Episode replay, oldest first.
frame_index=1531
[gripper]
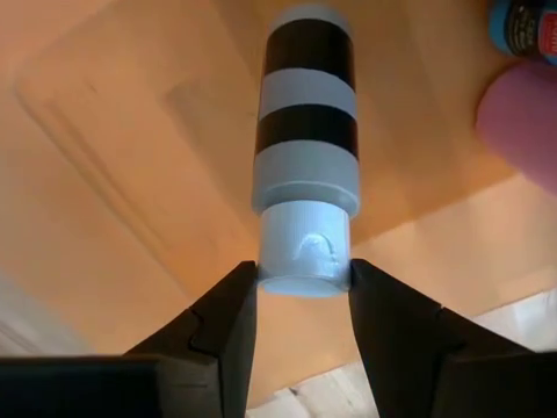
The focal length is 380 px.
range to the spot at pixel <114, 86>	170 mm
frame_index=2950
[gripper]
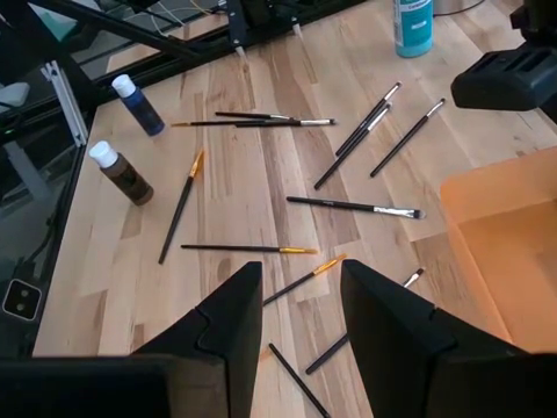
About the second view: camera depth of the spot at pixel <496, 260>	338 mm
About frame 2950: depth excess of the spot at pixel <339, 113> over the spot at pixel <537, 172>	189 mm
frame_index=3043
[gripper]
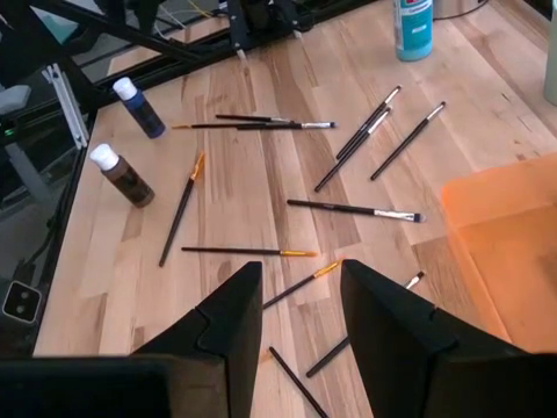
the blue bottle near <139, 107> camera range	566 mm
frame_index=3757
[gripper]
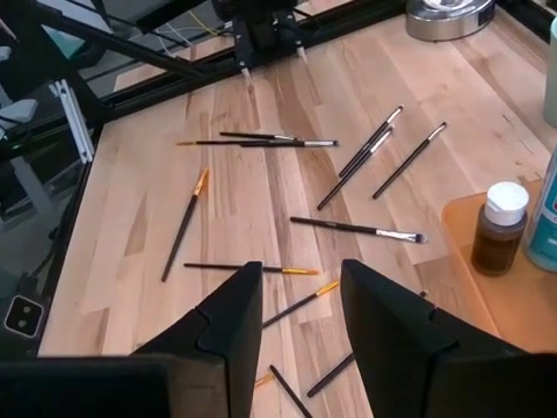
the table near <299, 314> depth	376 mm
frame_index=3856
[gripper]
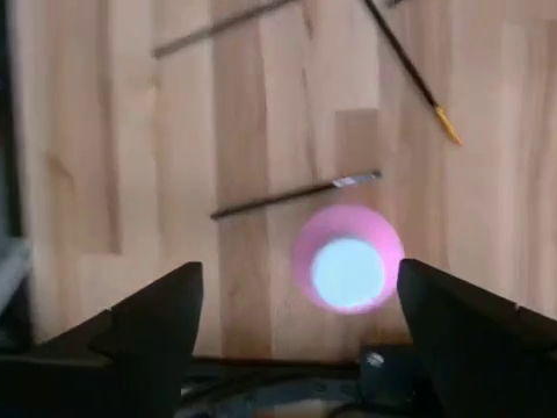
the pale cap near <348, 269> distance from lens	139 mm
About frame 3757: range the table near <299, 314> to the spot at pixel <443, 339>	325 mm
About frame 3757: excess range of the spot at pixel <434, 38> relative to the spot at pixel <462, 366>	524 mm
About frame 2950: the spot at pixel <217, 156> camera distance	534 mm
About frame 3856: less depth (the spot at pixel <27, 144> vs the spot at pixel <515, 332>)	The spot at pixel <515, 332>
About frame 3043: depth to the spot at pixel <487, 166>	397 mm
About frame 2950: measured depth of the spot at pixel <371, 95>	509 mm
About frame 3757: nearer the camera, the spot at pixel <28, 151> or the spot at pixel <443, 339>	The spot at pixel <443, 339>
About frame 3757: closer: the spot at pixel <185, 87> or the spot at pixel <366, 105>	The spot at pixel <366, 105>
